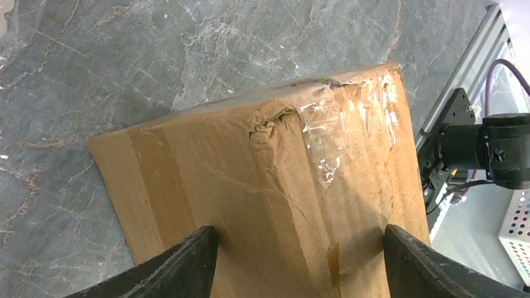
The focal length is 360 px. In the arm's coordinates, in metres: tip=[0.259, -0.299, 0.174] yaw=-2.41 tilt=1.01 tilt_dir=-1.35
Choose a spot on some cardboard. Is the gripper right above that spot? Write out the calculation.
Cardboard: pixel (280, 165)
Spot straight below the gripper: (298, 230)
Offset right in the image ≈ -0.029 m
Offset up in the image ≈ 0.027 m
Image right, in the arm's axes = (cos(yaw), sin(yaw)) = (cos(-2.41), sin(-2.41)) = (-0.744, -0.668)
Image up, in the arm's axes = (-sin(yaw), cos(yaw)) = (0.668, -0.744)
Move = offset right × image right + offset up × image up = -0.029 × (-0.744, -0.668) + 0.027 × (0.668, -0.744) = (0.040, -0.001) m
New position = tip + move = (0.259, -0.299) + (0.040, -0.001) = (0.299, -0.300) m
Distance to move = √(0.040² + (-0.001)²) = 0.040 m
Lined up (within 0.02 m)? 0.040 ≥ 0.02, so no
